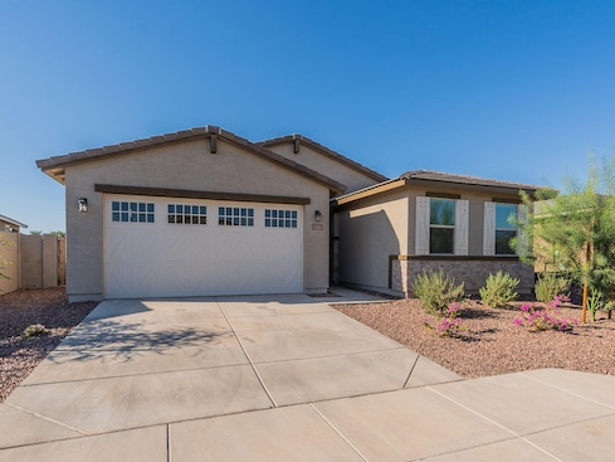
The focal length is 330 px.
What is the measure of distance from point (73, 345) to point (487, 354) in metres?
6.41

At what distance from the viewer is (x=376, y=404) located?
3372mm

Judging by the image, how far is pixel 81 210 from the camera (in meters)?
8.58

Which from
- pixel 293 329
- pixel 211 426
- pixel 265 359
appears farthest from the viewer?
pixel 293 329

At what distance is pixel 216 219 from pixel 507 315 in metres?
8.00

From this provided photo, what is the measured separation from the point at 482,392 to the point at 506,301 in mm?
5615

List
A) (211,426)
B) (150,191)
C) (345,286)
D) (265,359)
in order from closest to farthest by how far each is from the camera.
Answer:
(211,426) < (265,359) < (150,191) < (345,286)

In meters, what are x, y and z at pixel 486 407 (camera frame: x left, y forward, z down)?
(-1.85, 3.35, 1.82)

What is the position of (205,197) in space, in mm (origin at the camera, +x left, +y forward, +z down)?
(2928, 9552, -960)

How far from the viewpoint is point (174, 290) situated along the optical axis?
933 centimetres

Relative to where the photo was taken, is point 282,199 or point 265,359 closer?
point 265,359

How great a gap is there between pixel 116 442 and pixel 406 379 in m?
3.14

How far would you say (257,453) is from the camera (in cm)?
249

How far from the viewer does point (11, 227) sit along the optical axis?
583 inches

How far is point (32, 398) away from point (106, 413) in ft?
3.16

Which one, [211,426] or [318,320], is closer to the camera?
[211,426]

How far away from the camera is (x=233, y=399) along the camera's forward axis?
11.2 ft

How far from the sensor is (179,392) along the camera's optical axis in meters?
3.55

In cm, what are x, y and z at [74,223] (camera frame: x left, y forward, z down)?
(602, 860, -18)

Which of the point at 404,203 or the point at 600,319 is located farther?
the point at 404,203

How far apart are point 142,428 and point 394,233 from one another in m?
8.90

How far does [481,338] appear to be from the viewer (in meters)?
5.88

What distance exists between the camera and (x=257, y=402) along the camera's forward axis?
337 cm
